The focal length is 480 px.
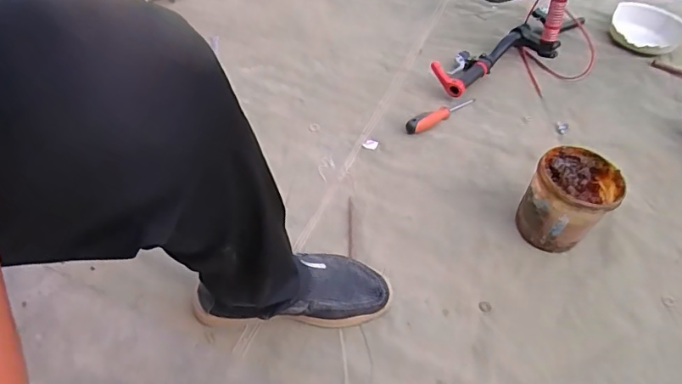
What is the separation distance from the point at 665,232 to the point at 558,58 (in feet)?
1.44

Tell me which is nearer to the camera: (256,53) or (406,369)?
(406,369)

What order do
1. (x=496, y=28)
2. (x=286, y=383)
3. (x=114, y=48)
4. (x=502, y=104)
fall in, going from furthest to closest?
(x=496, y=28) → (x=502, y=104) → (x=286, y=383) → (x=114, y=48)

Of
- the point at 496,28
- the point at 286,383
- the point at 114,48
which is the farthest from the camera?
the point at 496,28

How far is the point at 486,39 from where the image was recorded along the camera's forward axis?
1150 millimetres

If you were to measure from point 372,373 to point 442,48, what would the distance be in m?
0.77

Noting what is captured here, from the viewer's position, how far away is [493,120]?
96.0cm

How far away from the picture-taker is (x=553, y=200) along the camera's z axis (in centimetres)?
69.6

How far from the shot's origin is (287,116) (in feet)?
3.12

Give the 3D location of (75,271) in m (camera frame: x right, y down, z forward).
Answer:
(-0.394, 0.118, 0.710)

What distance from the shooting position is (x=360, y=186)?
84.1cm

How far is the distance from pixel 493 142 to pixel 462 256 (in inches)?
10.86

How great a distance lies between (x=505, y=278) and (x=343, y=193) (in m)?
0.30

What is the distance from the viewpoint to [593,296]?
716 millimetres

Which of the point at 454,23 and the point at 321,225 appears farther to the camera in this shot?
the point at 454,23

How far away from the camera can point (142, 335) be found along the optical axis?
0.64 meters

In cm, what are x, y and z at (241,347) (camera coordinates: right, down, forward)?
(-13.5, 21.0, 64.6)

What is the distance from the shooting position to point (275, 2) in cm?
122.5

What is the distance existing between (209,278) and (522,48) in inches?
34.72

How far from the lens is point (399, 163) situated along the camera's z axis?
88.0cm

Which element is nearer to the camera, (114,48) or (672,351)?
(114,48)

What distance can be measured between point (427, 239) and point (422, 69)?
1.443 feet

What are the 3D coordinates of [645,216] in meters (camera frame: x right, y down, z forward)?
(0.533, 0.042, 0.839)
